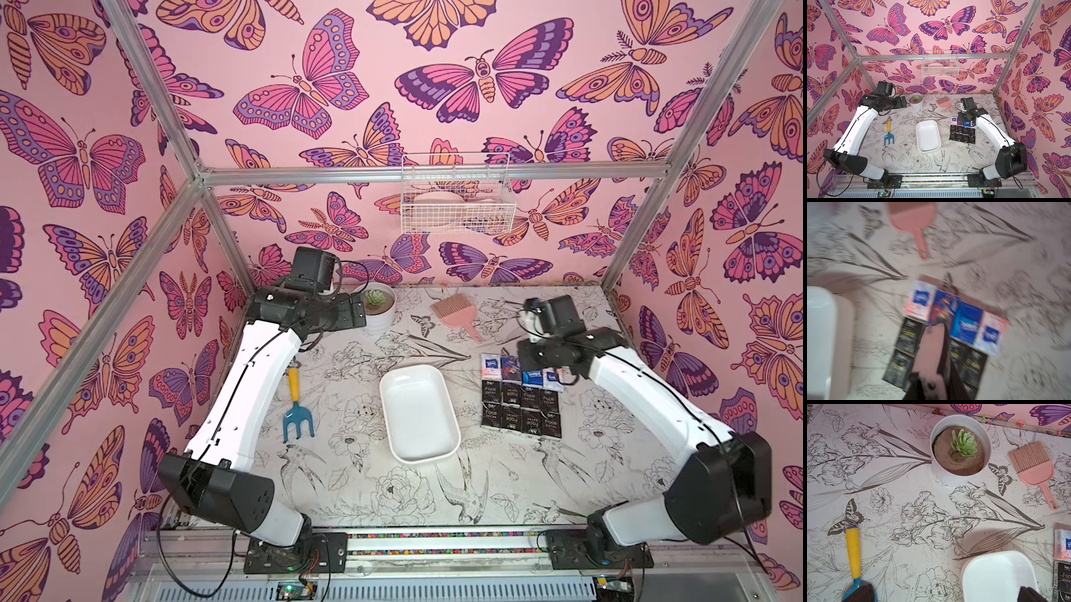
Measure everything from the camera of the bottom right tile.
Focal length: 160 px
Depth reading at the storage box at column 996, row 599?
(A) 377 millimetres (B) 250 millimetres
A

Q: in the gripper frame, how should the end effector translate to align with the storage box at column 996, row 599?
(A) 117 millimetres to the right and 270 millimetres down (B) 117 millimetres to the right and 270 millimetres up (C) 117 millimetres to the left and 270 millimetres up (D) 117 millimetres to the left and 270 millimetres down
A

